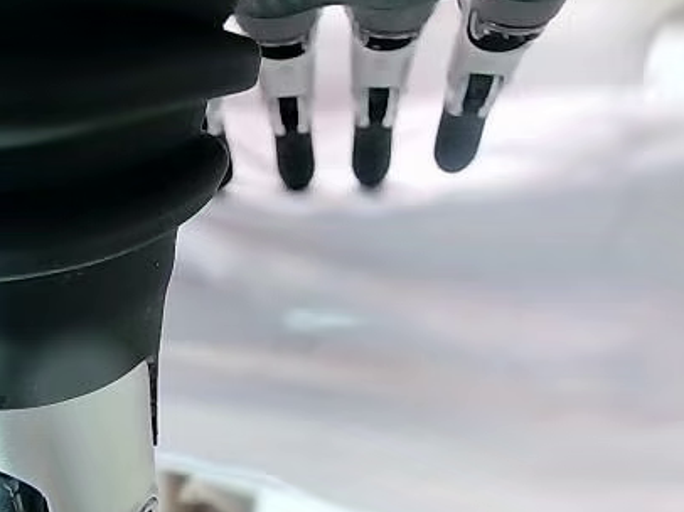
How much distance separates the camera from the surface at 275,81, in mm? 150 mm from the camera.
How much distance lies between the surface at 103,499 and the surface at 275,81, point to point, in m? About 0.114 m.
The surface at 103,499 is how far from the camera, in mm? Roughly 75 mm.
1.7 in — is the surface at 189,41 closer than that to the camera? No
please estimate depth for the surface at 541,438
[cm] I'd say 18.6 cm.
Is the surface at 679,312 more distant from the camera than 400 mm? No
